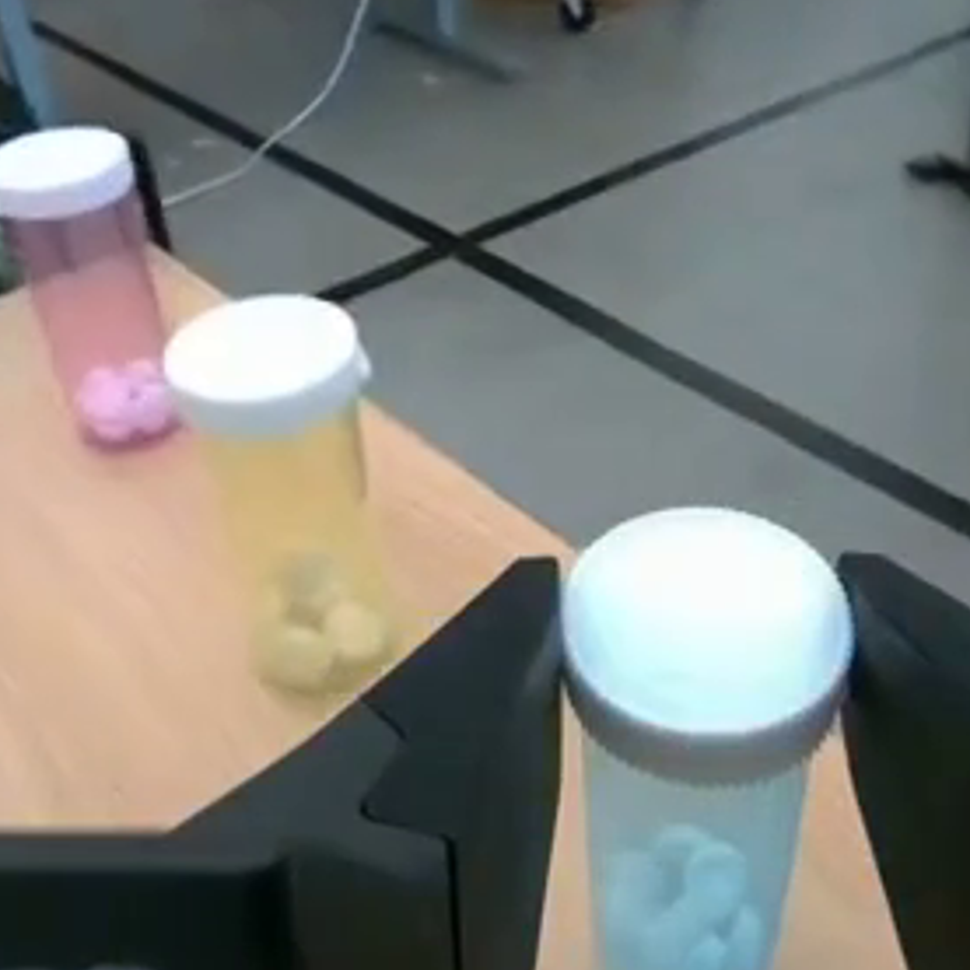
A sideways reach starts at the white cap located at [271, 369] and ends at the pink medicine bottle located at [61, 201]. Which image direction is that, left or right?
Answer: left
A person facing toward the camera: which side of the pink medicine bottle located at [61, 201] is the white cap located at [271, 369] on for them, right or left?
Answer: left
Sliding a ruler held flat across the picture from its top edge downward, which of the pink medicine bottle located at [61, 201] or the white cap located at [271, 369] does the ruler reach first?
Answer: the pink medicine bottle
